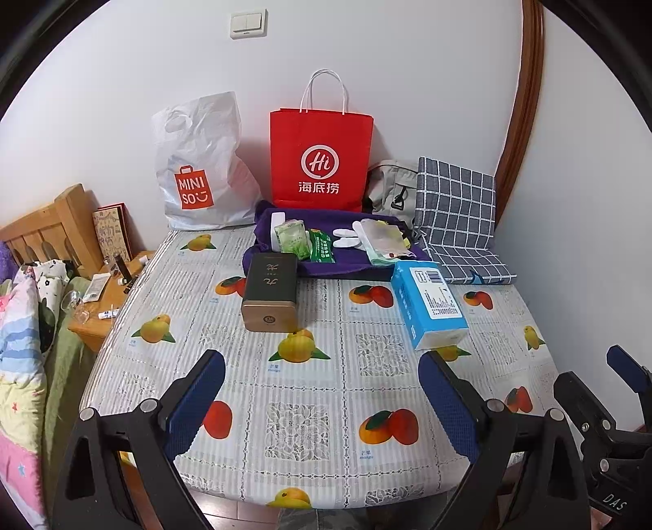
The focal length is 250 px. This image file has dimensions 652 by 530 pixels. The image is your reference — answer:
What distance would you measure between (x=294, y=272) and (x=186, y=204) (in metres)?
0.33

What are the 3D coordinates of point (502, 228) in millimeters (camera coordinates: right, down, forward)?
(626, -191, 687)

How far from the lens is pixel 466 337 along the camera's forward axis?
0.40 m

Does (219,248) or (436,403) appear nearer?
(436,403)

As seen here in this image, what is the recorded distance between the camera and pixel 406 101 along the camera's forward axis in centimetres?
50.8

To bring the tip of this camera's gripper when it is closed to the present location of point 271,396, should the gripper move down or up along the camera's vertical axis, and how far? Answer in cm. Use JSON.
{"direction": "down", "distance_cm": 11.5}

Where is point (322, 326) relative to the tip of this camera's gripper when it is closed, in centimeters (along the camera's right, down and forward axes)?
(0.2, 3.4, 26.9)

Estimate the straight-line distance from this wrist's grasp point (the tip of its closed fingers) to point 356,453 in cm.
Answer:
22.1

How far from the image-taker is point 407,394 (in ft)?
1.05

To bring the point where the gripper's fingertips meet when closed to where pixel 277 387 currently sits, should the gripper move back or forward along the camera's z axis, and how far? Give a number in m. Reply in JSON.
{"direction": "forward", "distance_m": 0.184}

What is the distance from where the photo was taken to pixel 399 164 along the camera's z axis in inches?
21.25

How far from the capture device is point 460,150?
1.957 feet

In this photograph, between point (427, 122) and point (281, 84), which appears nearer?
point (281, 84)

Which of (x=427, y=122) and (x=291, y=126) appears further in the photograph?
(x=427, y=122)

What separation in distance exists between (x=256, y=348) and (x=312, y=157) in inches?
16.55

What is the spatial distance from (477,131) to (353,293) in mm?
640

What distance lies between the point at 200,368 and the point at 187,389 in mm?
13

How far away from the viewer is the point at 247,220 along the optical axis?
574 millimetres

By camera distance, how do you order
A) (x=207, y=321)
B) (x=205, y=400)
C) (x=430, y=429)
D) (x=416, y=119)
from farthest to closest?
(x=416, y=119), (x=207, y=321), (x=430, y=429), (x=205, y=400)

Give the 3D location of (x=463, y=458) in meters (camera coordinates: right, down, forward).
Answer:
(0.197, 0.243, 0.242)

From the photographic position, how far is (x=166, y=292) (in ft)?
1.37

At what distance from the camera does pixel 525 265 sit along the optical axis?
58.8cm

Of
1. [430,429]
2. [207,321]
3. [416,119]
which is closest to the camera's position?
[430,429]

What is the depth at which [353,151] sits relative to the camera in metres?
0.51

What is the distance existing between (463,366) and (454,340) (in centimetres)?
4.8

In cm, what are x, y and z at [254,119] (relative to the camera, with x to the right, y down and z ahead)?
(-17.3, -42.3, 53.1)

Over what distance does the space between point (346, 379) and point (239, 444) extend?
6.72 inches
